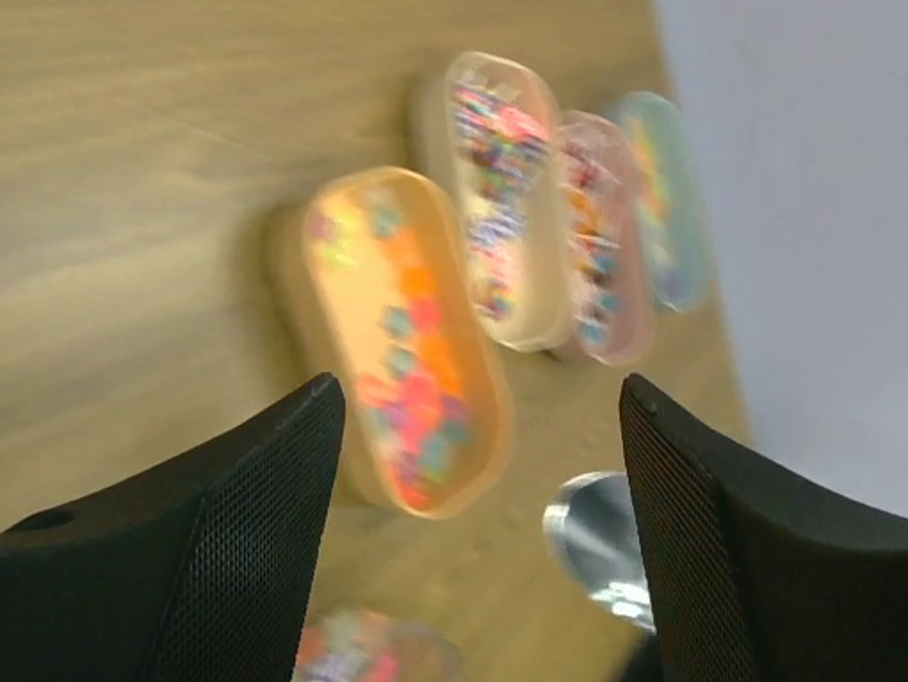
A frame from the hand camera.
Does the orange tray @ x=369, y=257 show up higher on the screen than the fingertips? Yes.
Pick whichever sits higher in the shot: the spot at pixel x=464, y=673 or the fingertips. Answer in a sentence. The fingertips are higher in the shot.
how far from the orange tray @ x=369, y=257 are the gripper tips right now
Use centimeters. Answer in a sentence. Right now, the orange tray @ x=369, y=257 is 27.0 centimeters from the gripper tips.
